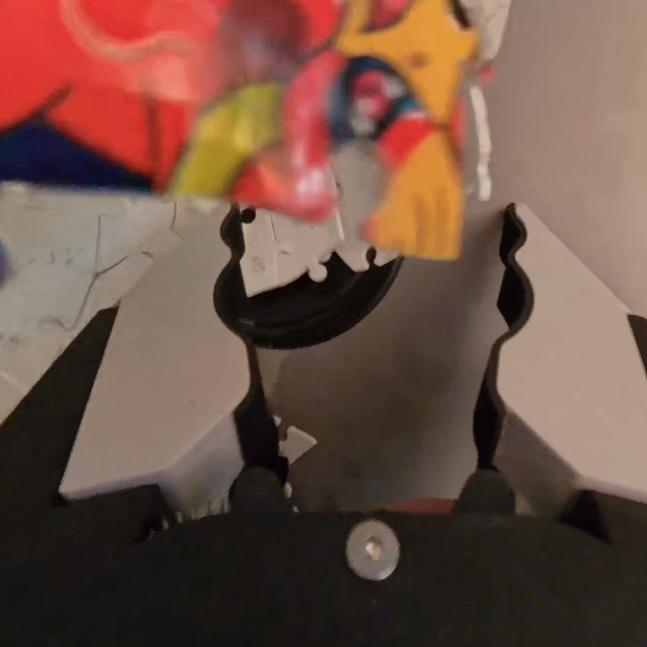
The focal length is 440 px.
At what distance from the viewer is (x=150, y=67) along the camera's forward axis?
0.03 metres

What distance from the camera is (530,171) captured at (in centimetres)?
13.7

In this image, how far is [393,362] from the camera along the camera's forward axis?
0.510ft

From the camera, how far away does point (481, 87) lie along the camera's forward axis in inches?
5.36

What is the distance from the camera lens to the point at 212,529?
5.8 cm

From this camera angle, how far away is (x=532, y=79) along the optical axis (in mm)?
133

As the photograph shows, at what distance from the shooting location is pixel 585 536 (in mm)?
53

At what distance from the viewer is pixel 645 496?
0.06 meters

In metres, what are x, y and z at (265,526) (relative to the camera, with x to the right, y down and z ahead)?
(-0.006, 0.022, 0.058)

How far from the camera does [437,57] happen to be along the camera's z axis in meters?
0.04
